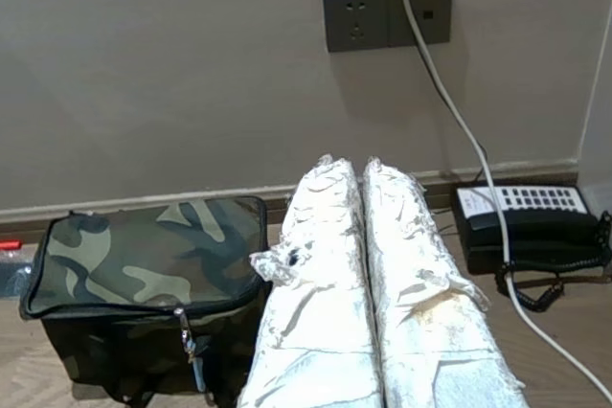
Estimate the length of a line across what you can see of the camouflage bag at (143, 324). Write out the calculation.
Actual size ≈ 27.6 cm
Edge pixels: (142, 209), (144, 406)
Apparent size = sqrt((144 - 142)^2 + (406 - 209)^2) = 197 px
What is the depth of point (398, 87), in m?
0.927
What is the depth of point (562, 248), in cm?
92.3
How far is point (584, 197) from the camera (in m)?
1.006
